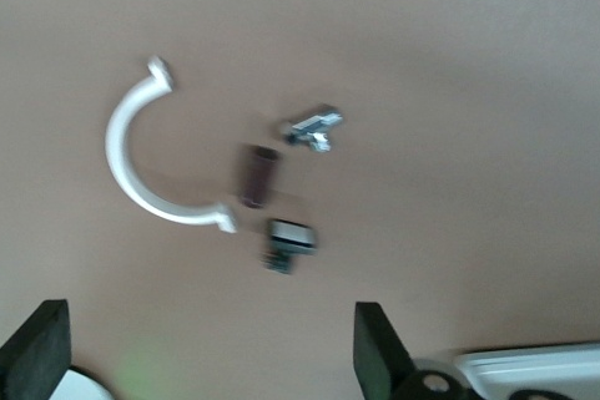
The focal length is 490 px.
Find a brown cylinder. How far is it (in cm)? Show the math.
Pixel: (261, 162)
Endpoints: (249, 205), (266, 147)
Apparent size = sqrt((266 - 249)^2 + (205 - 147)^2) = 60 px
Actual size: about 6.6 cm
Depth = focal length * actual size / apparent size = 490 * 6.6 / 60 = 53.9 cm
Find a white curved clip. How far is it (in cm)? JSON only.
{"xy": [154, 87], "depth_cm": 47.3}
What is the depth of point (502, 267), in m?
0.566
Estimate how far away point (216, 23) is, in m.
0.466
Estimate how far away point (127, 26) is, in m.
0.470
